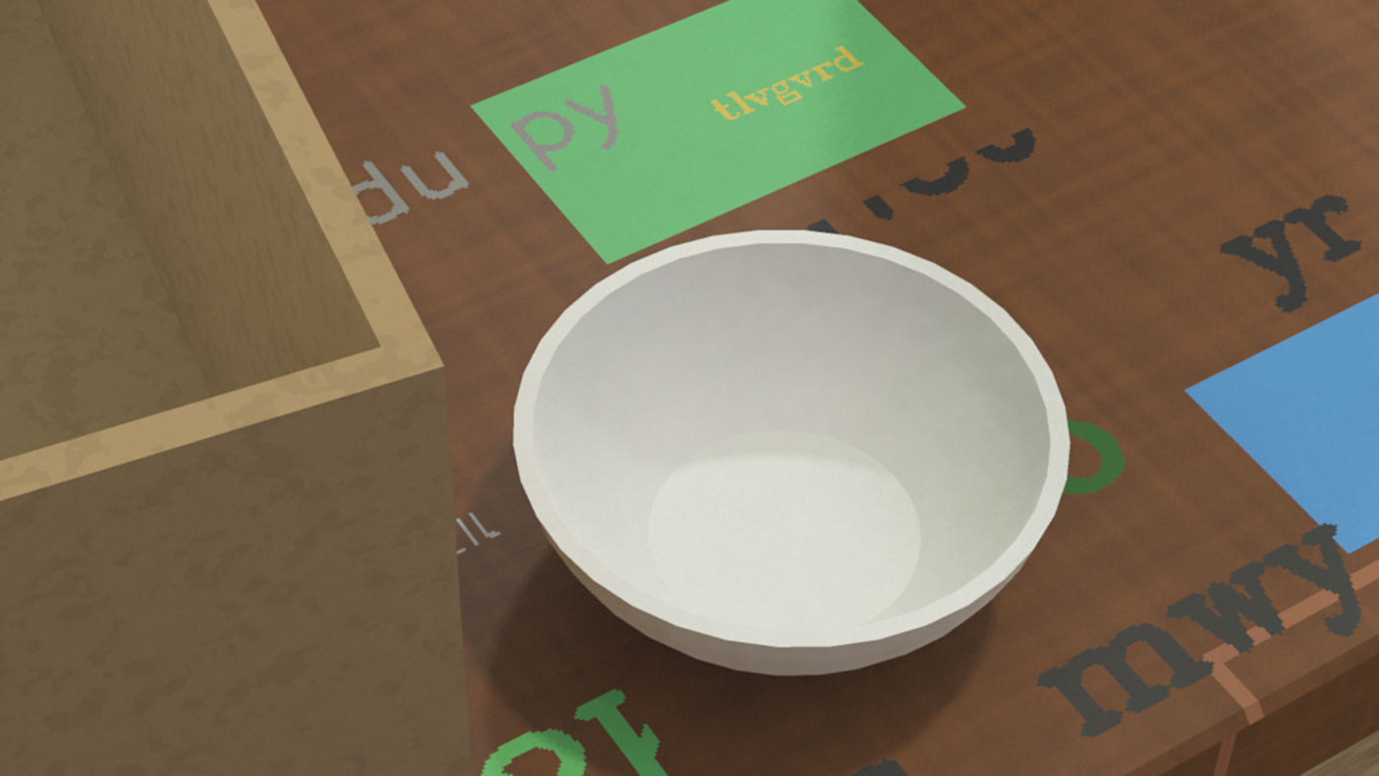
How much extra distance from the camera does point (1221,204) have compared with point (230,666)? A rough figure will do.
0.17 metres
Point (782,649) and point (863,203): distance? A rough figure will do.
0.13 metres
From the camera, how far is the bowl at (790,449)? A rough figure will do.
0.49 metres
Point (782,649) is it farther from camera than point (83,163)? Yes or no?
No
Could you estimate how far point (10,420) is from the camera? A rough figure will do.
0.50 metres
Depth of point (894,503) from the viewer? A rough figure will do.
0.49 metres
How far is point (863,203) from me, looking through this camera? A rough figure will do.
0.54 metres
